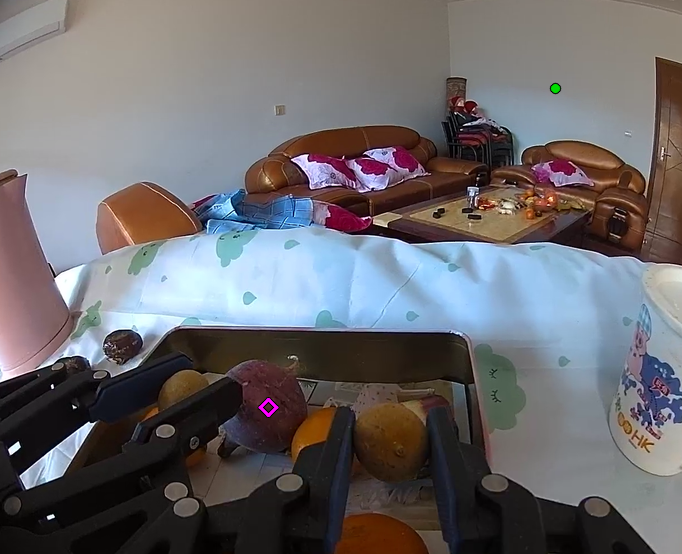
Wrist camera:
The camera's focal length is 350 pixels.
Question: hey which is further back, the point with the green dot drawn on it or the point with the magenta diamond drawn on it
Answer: The point with the green dot drawn on it lies farther out.

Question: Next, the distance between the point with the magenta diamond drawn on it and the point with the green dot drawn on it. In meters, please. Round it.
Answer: 4.4 m

